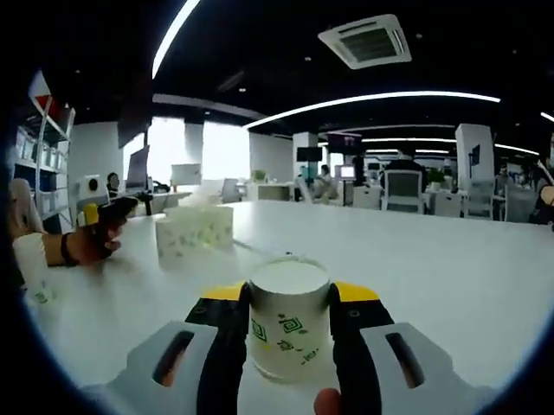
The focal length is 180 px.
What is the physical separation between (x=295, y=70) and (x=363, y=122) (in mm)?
2920

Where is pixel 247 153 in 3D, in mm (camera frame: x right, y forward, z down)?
(-1196, 5271, -1405)

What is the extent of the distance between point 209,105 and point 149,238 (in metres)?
4.291

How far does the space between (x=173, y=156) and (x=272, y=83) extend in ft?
9.233

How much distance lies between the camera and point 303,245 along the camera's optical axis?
1.213ft

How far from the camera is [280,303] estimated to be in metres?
0.091

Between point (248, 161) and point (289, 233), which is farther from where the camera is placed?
point (248, 161)

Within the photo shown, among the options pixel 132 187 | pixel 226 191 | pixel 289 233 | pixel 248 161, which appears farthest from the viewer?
pixel 248 161

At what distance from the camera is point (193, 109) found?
3.927 metres

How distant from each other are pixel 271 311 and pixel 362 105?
4882mm

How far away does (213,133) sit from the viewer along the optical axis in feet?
14.644

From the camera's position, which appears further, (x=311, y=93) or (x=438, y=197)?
(x=311, y=93)

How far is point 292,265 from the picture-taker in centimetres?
11.9

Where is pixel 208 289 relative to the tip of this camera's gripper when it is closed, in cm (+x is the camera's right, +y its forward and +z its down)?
(-11.6, 7.9, 6.2)

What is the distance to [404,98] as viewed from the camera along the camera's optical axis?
3.002m

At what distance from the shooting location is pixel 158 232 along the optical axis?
0.251 m

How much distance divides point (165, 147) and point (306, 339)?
15.407ft

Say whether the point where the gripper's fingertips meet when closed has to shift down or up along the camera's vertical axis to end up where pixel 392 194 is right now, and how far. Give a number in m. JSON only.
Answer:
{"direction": "up", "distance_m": 0.137}

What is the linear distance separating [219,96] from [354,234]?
4460 mm

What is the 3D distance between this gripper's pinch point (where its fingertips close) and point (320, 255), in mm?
205

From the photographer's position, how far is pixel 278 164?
19.545 feet

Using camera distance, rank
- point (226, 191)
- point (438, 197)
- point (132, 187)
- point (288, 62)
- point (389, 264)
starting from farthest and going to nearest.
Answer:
1. point (226, 191)
2. point (288, 62)
3. point (438, 197)
4. point (132, 187)
5. point (389, 264)

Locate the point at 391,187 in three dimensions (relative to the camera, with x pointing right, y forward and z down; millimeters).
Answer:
(1305, 2039, -168)

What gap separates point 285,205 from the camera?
89.7cm

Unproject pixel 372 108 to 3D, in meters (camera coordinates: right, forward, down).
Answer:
(2.175, 3.910, -2.353)

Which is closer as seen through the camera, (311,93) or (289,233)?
(289,233)

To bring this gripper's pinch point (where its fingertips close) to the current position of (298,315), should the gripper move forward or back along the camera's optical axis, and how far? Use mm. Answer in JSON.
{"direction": "back", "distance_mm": 38}
